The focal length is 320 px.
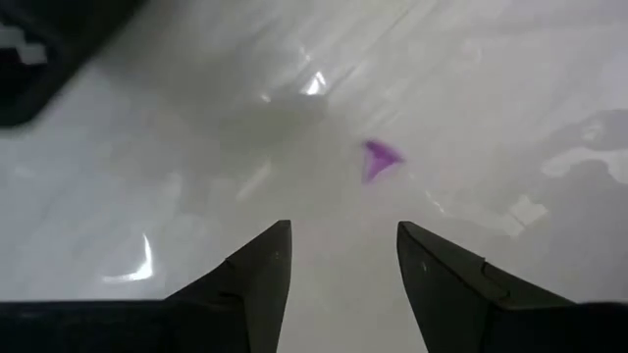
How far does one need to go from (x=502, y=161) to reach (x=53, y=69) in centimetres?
21.8

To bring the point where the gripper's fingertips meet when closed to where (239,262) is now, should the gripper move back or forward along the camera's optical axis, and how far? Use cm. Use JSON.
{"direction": "back", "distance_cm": 3.6}

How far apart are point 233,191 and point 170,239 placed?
0.038 metres

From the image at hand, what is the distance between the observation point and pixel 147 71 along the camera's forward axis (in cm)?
12.9

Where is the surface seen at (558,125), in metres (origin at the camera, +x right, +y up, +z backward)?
(0.155, 0.035, -0.202)

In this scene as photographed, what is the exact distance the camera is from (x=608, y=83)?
20.3cm

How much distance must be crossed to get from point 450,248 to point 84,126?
0.471 ft

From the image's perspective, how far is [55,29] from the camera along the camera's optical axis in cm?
11.2

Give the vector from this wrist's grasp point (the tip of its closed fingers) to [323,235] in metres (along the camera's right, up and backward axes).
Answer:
(-0.006, -0.012, -0.068)

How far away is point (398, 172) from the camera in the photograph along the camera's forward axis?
0.585 ft

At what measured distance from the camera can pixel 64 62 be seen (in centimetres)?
7.7

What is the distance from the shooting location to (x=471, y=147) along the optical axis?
188 millimetres

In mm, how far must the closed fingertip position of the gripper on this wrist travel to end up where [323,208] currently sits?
63

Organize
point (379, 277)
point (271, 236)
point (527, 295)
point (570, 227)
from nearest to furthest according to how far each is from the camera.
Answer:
point (527, 295) → point (271, 236) → point (379, 277) → point (570, 227)

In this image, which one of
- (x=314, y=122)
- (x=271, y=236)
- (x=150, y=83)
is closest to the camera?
(x=271, y=236)

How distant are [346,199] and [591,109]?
0.575 ft

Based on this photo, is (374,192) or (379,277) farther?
(379,277)

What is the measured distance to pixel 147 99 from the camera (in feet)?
0.434

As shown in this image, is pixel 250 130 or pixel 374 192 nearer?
pixel 250 130

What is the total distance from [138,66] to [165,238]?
79 millimetres

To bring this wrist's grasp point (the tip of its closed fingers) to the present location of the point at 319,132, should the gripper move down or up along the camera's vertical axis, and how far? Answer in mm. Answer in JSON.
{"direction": "up", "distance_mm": 42}

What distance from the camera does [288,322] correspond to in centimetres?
18.9

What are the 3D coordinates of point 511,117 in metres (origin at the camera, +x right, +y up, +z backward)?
(0.117, 0.038, -0.189)

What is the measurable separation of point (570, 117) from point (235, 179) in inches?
8.36

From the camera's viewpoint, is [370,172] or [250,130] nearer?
[250,130]

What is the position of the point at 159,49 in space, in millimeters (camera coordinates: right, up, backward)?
(-64, 53, -128)

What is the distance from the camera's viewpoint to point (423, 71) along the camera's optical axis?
6.44 inches
